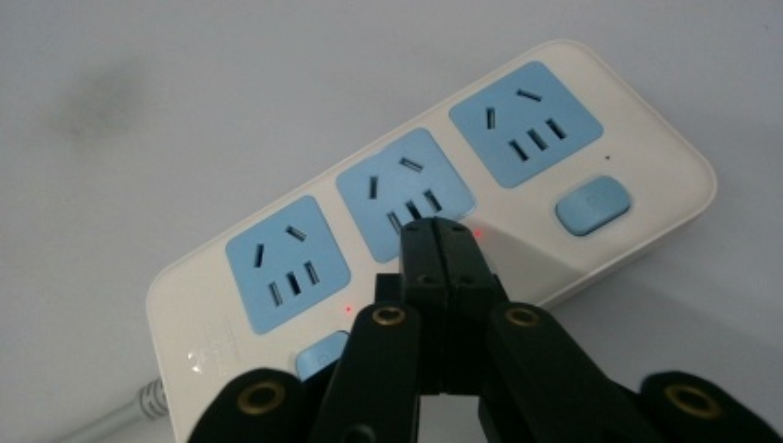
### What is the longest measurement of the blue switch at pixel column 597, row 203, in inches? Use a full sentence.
The physical length of the blue switch at pixel column 597, row 203 comes to roughly 0.7 in.

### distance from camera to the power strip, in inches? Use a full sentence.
Seen from the camera, the power strip lies at a depth of 4.5 in.

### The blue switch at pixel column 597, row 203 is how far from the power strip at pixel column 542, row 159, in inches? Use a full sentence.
The distance separating the power strip at pixel column 542, row 159 and the blue switch at pixel column 597, row 203 is roughly 0.8 in.

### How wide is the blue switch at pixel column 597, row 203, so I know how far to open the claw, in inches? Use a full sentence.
The width across the blue switch at pixel column 597, row 203 works out to 0.4 in.

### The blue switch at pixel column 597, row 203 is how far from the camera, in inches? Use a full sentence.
The blue switch at pixel column 597, row 203 has a depth from the camera of 4.2 in.

